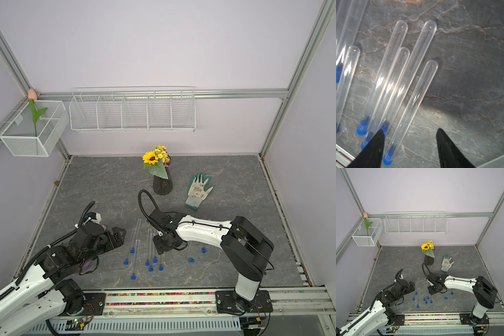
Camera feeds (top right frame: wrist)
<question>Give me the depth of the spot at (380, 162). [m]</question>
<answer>0.09 meters</answer>
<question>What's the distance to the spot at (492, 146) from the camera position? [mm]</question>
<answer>127 millimeters</answer>
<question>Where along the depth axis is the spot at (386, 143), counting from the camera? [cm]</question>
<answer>15 centimeters</answer>
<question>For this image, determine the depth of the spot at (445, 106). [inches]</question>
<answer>5 inches</answer>
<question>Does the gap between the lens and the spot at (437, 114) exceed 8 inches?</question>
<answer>Nope</answer>
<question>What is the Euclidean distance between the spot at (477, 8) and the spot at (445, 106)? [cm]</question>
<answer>10 centimeters</answer>
